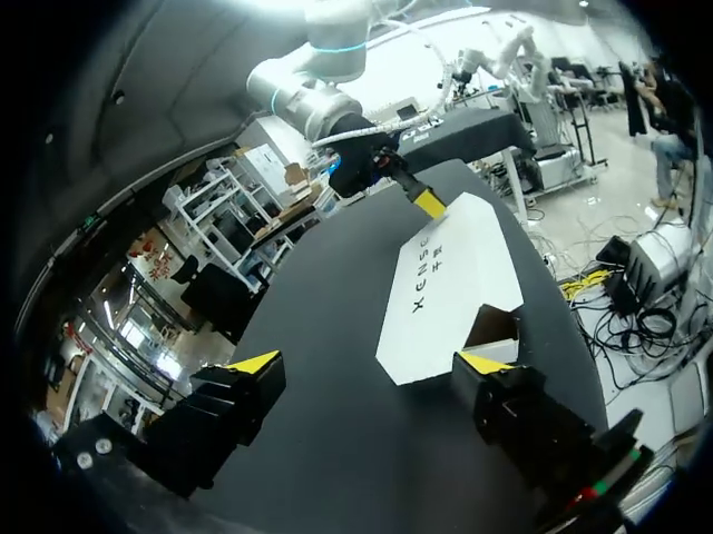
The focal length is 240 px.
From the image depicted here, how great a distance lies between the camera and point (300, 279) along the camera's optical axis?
2.093ft

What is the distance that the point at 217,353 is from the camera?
2.519 metres

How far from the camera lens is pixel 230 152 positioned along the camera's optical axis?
3492 millimetres

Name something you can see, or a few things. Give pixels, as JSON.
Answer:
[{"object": "box", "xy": [446, 279]}]

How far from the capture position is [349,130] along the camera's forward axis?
271 millimetres

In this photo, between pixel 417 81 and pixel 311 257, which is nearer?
pixel 311 257

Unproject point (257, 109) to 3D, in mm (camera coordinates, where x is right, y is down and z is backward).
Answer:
(-2178, -3319, -3455)

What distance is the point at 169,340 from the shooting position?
3949 mm

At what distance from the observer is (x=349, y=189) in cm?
32.0

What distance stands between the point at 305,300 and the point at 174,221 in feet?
10.098

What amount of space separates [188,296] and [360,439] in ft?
6.096

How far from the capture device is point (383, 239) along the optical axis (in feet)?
1.744

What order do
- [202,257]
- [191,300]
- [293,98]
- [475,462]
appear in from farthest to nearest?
[202,257]
[191,300]
[293,98]
[475,462]

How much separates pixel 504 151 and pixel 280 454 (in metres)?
1.552

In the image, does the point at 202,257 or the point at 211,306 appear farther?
the point at 202,257

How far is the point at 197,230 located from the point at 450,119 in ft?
9.262

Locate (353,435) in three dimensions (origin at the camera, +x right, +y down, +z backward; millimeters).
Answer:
(-15, 188, -228)

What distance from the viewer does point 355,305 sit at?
41.2 centimetres
